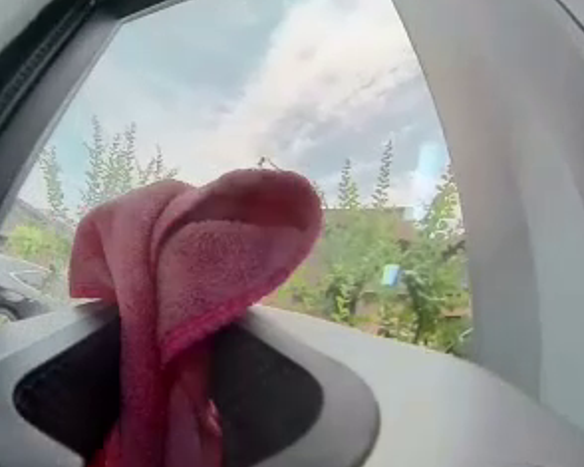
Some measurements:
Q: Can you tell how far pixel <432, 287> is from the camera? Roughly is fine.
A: 200 cm.
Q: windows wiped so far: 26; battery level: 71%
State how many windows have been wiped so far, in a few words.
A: 26 windows
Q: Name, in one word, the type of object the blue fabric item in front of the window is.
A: Pink
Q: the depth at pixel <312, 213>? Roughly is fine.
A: 9 cm.
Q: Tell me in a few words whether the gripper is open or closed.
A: Closed, pinching the cloth.
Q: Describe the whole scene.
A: A pinkish-red fuzzy cloth hangs in front of a window, above a pale surface with dark openings. Through the window there are leafy green plants and a partly cloudy sky. Part of a dark car is visible outside on the left.
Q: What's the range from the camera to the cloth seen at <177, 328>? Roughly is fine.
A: 9 cm.
